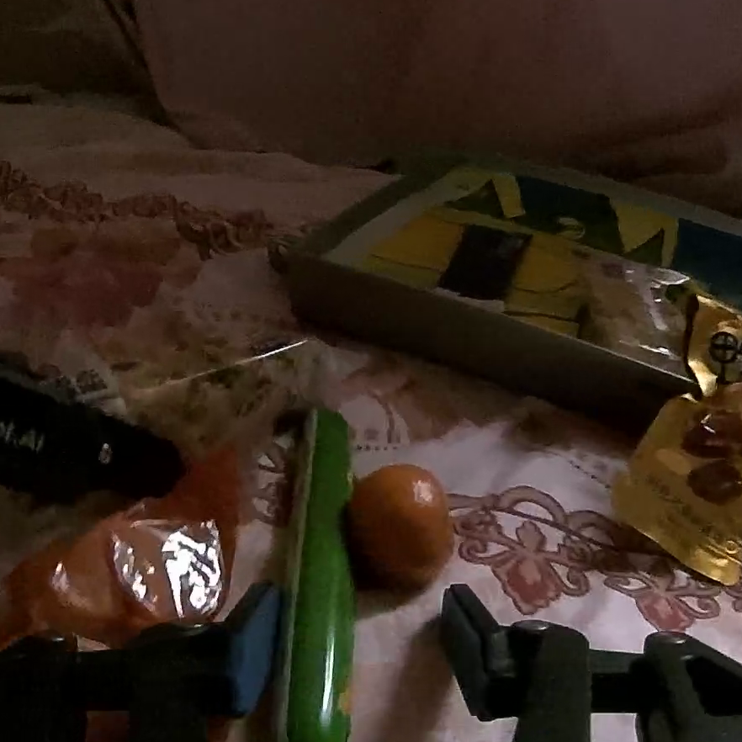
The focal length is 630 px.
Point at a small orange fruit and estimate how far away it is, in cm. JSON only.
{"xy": [400, 525], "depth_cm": 16.5}
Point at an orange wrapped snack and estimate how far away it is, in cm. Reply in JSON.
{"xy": [121, 584], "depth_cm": 13.5}
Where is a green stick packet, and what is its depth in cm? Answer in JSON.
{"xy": [323, 592], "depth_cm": 14.6}
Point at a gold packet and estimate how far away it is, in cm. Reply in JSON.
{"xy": [706, 449], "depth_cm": 19.6}
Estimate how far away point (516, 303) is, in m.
0.322
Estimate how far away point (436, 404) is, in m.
0.249
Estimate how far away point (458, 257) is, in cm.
35.2
